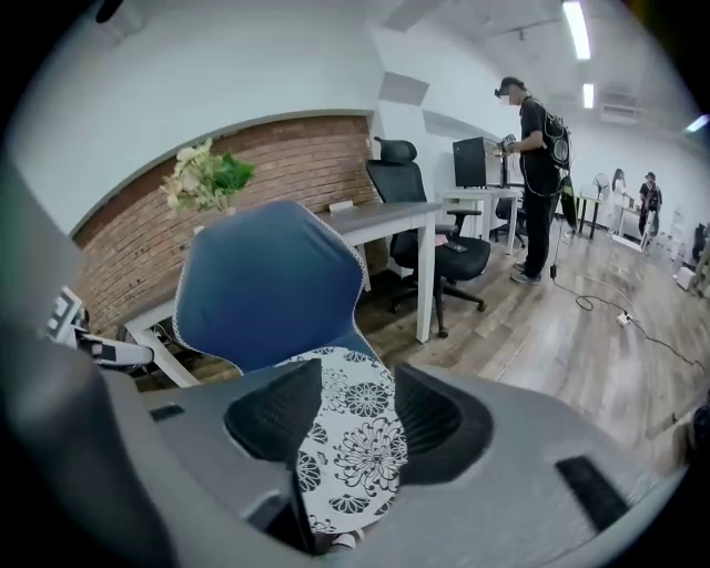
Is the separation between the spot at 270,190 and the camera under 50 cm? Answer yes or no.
no
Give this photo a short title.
Gripper view of an office room
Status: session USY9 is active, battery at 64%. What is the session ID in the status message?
The session ID is USY9.
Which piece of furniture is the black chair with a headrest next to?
A desk with white legs
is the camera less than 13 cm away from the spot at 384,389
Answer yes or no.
no
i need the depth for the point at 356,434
I'd estimate 24.1 cm.
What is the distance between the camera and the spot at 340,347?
That's 42.7 cm.
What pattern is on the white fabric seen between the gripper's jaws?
It has a black floral pattern.
